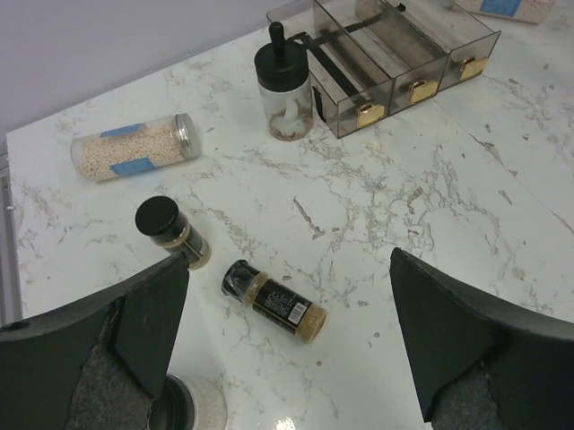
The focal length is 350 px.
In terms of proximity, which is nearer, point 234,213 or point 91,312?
point 91,312

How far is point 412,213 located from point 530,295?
143 millimetres

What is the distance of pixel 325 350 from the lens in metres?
0.35

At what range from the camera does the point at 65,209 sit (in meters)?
0.46

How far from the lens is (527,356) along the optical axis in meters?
0.06

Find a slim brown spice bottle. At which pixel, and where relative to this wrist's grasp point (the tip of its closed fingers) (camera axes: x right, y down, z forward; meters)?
(273, 302), offset (-0.016, 0.065, 0.191)

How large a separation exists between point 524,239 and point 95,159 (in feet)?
1.69

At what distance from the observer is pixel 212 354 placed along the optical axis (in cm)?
35.9

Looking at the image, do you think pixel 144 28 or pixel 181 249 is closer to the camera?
pixel 181 249

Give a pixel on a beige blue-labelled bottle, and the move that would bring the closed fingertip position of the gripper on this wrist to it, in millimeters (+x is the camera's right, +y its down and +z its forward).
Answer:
(134, 148), offset (-197, -105, 293)

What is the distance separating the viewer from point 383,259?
0.39 m

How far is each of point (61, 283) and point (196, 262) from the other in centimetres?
17.1

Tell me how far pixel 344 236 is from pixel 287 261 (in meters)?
0.07

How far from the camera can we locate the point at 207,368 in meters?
0.35

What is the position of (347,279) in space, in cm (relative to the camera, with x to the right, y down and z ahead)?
(6.0, 6.9, 38.1)

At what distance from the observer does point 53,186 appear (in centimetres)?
48.5

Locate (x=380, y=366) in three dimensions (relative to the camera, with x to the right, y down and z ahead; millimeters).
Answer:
(85, 145, 337)

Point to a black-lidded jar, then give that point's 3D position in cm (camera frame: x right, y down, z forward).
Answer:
(188,407), at (-7.5, 13.9, 25.4)

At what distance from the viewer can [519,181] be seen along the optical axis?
41.4 centimetres
